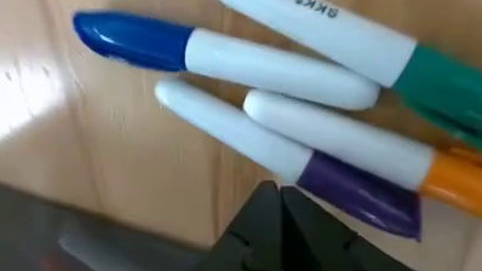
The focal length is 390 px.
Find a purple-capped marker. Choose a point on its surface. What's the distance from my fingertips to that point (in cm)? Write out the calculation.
Where the fingertips would meet: pixel (284, 201), depth ~ 11.0 cm
Purple-capped marker: pixel (293, 167), depth ~ 10.9 cm
Forward = object depth - fingertip depth = 10.9 - 11.0 = -0.1 cm
Right of the fingertips ~ 0.3 cm
Down from the fingertips ~ -1.0 cm
Distance = sqrt(forward**2 + right**2 + down**2) = sqrt((-0.1)**2 + 0.3**2 + (-1.0)**2) = 1.0 cm
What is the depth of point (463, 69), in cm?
8.6
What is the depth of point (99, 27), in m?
0.111
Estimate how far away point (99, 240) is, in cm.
16.2
